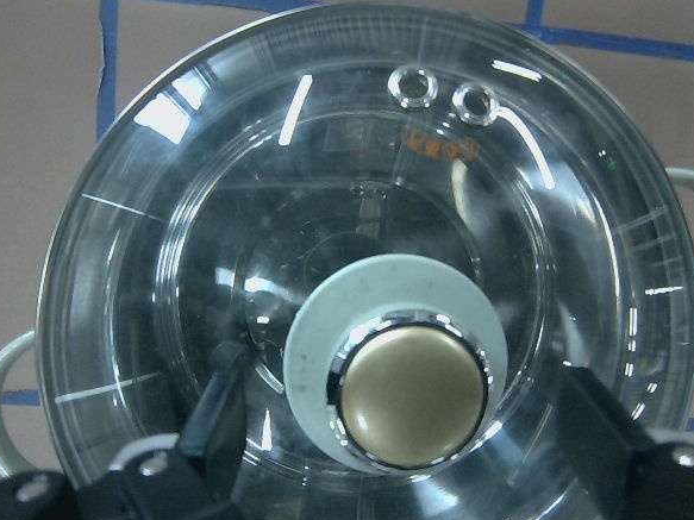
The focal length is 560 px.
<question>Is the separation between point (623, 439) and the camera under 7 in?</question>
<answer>Yep</answer>
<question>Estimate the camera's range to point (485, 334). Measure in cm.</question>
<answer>About 15.6 cm</answer>
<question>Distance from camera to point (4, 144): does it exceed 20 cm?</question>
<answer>Yep</answer>
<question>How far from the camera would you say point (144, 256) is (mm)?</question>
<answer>About 187 mm</answer>
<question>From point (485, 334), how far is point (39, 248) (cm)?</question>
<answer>About 27.1 cm</answer>
